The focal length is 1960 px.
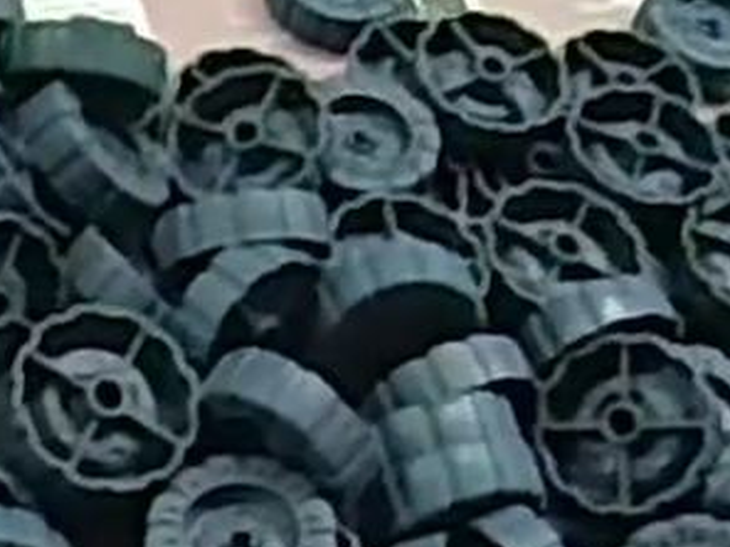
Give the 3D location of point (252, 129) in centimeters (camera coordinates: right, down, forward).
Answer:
(-2.7, -3.4, 46.2)

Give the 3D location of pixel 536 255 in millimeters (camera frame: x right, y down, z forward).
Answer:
(40, -5, 468)

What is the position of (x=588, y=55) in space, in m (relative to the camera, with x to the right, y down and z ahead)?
(0.059, -0.058, 0.527)

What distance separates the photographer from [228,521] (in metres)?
0.398

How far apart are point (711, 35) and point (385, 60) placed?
0.311ft

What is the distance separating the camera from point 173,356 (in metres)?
0.410

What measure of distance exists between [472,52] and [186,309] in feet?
0.413

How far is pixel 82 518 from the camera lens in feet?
1.294

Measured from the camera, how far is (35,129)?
0.439m

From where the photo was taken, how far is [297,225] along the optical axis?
426 mm

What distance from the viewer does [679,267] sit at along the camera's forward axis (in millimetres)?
479

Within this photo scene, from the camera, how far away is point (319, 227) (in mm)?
437

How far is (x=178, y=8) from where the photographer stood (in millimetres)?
525

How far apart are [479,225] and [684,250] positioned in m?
0.051

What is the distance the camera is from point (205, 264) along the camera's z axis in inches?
16.44
